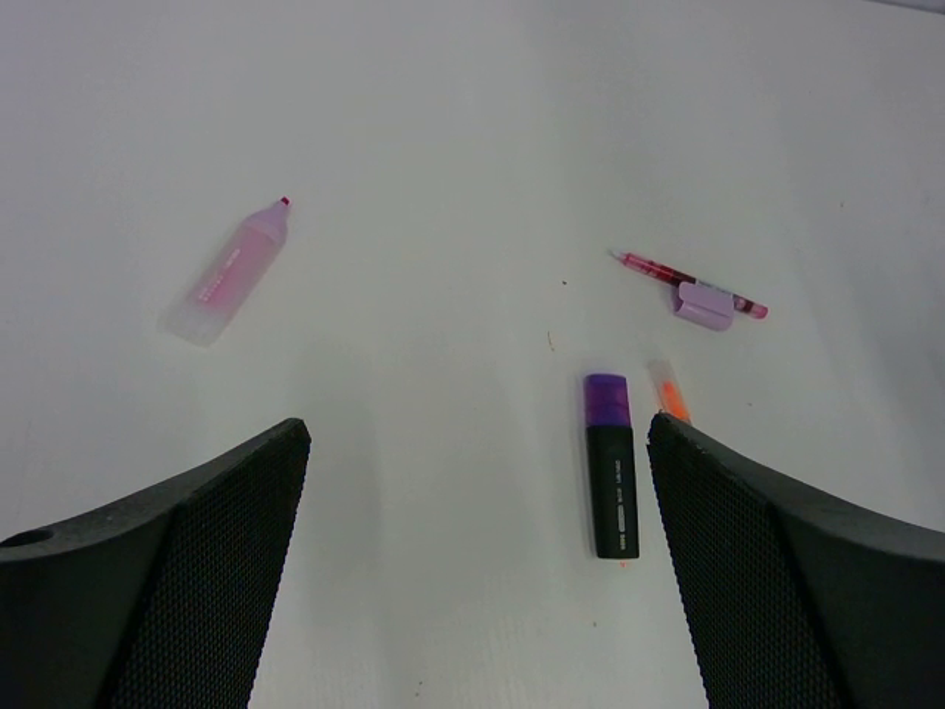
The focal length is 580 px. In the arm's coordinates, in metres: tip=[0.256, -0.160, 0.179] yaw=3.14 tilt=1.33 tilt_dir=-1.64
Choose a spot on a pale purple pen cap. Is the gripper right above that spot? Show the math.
Pale purple pen cap: pixel (705, 306)
Going straight down, the gripper lands at: (392, 529)
Offset right in the picture ≈ 0.197 m
Offset up in the picture ≈ 0.147 m
Picture right, in the arm's axes = (cos(yaw), sin(yaw)) = (cos(3.14), sin(3.14)) = (-1.000, 0.002)
Picture up, in the arm's axes = (-sin(yaw), cos(yaw)) = (-0.002, -1.000)
Move = offset right * picture right + offset up * picture up = 0.197 * (-1.000, 0.002) + 0.147 * (-0.002, -1.000) = (-0.197, -0.147) m
Target = tip + move = (0.256, -0.160) + (-0.197, -0.147) = (0.059, -0.307) m
Length of the move = sqrt((-0.197)^2 + (-0.147)^2) = 0.246 m
Lined up (within 0.02 m)? 0.246 >= 0.02, so no
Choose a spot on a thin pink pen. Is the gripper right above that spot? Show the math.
Thin pink pen: pixel (650, 268)
Going straight down, the gripper lands at: (392, 529)
Offset right in the picture ≈ 0.165 m
Offset up in the picture ≈ 0.178 m
Picture right, in the arm's axes = (cos(yaw), sin(yaw)) = (cos(3.14), sin(3.14)) = (-1.000, 0.002)
Picture up, in the arm's axes = (-sin(yaw), cos(yaw)) = (-0.002, -1.000)
Move = offset right * picture right + offset up * picture up = 0.165 * (-1.000, 0.002) + 0.178 * (-0.002, -1.000) = (-0.165, -0.178) m
Target = tip + move = (0.256, -0.160) + (-0.165, -0.178) = (0.091, -0.338) m
Length of the move = sqrt((-0.165)^2 + (-0.178)^2) = 0.243 m
Lined up (within 0.02 m)? 0.243 >= 0.02, so no
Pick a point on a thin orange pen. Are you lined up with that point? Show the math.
Thin orange pen: pixel (671, 393)
Going straight down, the gripper lands at: (392, 529)
Offset right in the picture ≈ 0.169 m
Offset up in the picture ≈ 0.087 m
Picture right, in the arm's axes = (cos(yaw), sin(yaw)) = (cos(3.14), sin(3.14)) = (-1.000, 0.002)
Picture up, in the arm's axes = (-sin(yaw), cos(yaw)) = (-0.002, -1.000)
Move = offset right * picture right + offset up * picture up = 0.169 * (-1.000, 0.002) + 0.087 * (-0.002, -1.000) = (-0.169, -0.087) m
Target = tip + move = (0.256, -0.160) + (-0.169, -0.087) = (0.087, -0.247) m
Length of the move = sqrt((-0.169)^2 + (-0.087)^2) = 0.190 m
Lined up (within 0.02 m)? 0.190 >= 0.02, so no
